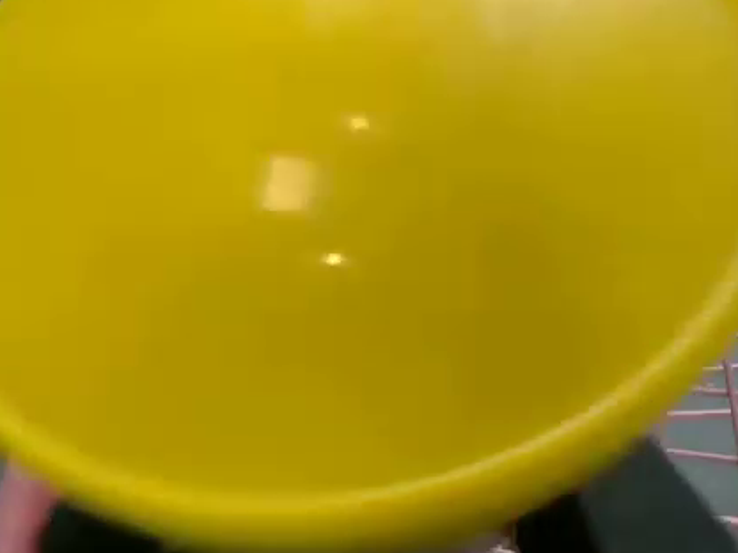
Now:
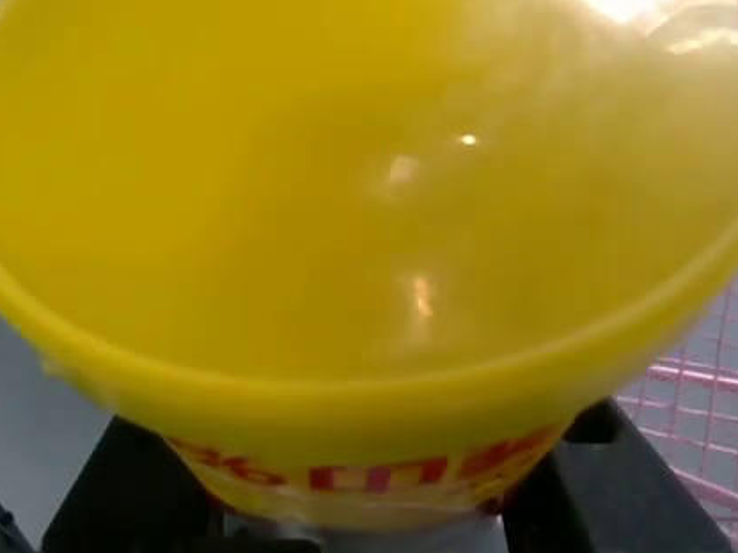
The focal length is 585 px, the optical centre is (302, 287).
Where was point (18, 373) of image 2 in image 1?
out of view
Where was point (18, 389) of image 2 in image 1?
out of view
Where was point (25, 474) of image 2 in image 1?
out of view
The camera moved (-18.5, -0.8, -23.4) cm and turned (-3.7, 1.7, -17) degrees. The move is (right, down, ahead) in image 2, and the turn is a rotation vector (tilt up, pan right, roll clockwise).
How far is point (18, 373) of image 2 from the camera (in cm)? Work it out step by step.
In image 1: out of view, so can't triangulate
Depth ≈ 128.9 cm
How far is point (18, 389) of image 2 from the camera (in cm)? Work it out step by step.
In image 1: out of view, so can't triangulate
Depth ≈ 126.9 cm
